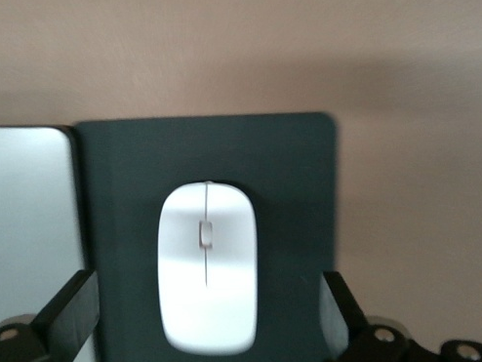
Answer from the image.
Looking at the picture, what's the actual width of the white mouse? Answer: approximately 6 cm
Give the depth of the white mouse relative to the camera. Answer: approximately 21 cm
